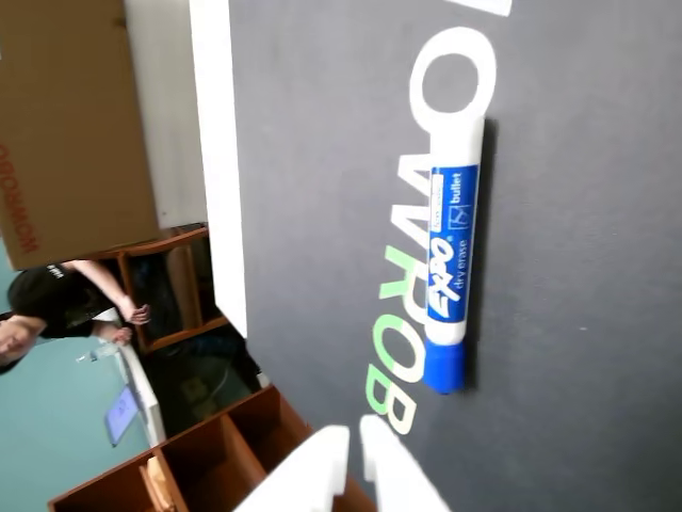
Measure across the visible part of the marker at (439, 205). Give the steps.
Actual size ≈ 13.0 cm
Opposite edges: (425, 347), (458, 28)
Size in the image = sqrt((458 - 425)^2 + (347 - 28)^2) = 321 px
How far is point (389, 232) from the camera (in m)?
0.193
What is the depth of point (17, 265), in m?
0.583
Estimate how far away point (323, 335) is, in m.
0.272
